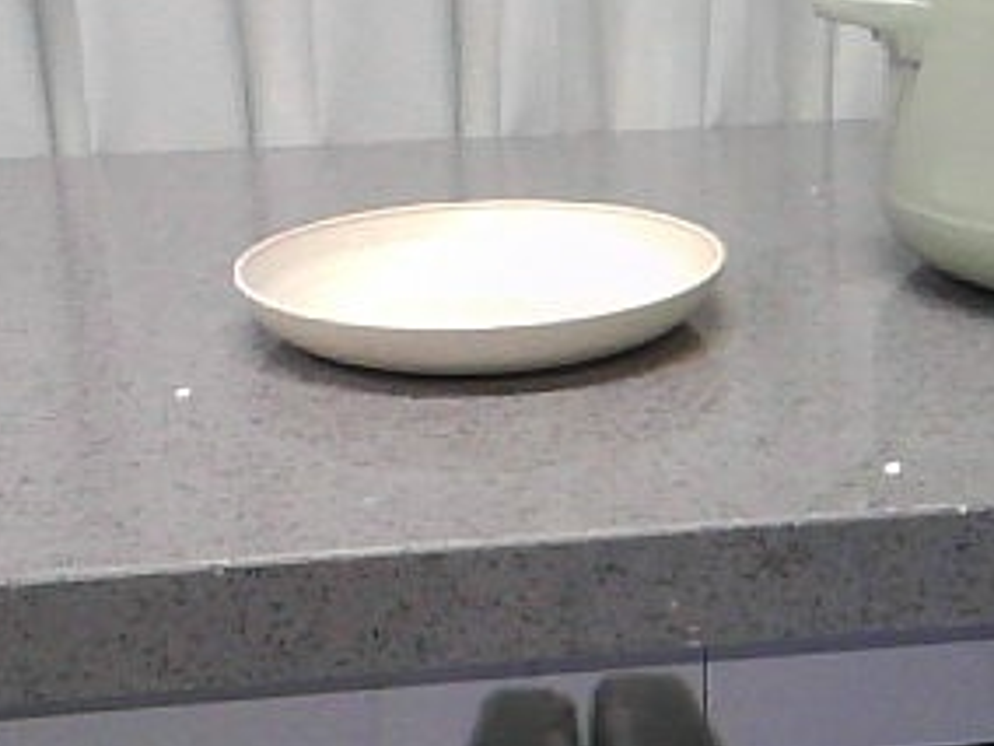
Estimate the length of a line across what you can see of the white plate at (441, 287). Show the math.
Actual size: about 18.4 cm
Edge pixels: (239, 287), (708, 287)
Size in pixels = 708 - 239 = 469 px
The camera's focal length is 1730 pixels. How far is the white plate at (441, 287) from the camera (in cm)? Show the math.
Depth = focal length * actual size / size in pixels = 1730 * 18.4 / 469 = 67.9 cm
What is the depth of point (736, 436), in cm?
57.5
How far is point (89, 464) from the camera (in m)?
0.567
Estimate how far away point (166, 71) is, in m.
1.079
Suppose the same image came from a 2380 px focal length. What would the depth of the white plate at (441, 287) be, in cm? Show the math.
Depth = focal length * actual size / size in pixels = 2380 * 18.4 / 469 = 93.4 cm
